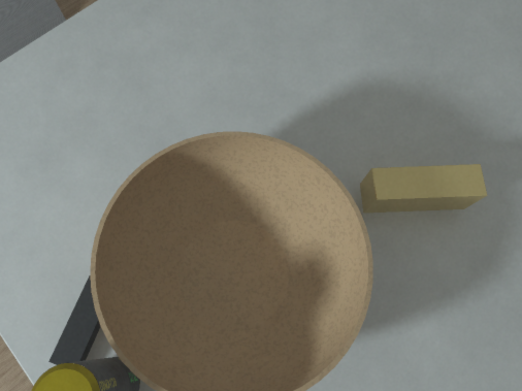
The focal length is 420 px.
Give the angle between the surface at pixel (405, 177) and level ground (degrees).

0

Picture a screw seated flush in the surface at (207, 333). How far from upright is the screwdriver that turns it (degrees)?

33

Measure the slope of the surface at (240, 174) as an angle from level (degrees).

50

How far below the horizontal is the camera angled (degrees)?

70

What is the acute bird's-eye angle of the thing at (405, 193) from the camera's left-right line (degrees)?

3

